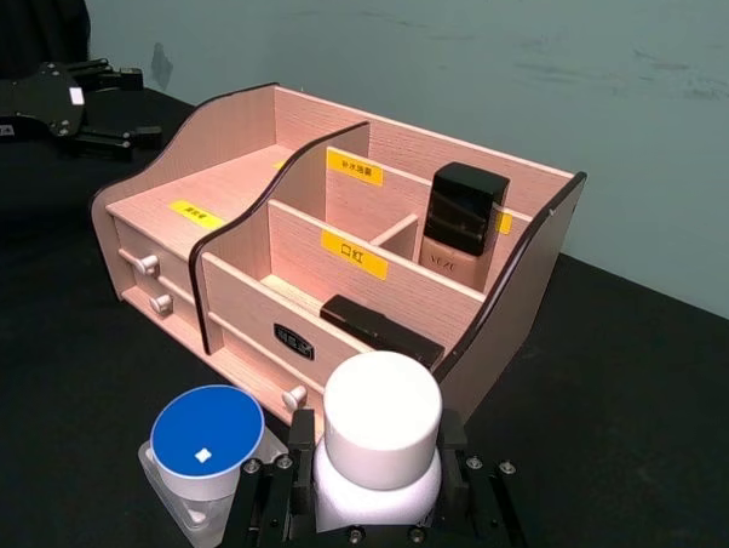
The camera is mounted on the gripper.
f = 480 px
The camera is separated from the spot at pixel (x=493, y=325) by 252mm.
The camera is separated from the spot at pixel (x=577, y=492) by 273mm.
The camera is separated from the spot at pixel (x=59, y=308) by 370mm.
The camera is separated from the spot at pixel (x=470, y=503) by 133mm.
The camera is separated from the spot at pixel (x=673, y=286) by 446mm.
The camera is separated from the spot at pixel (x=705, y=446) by 304mm.
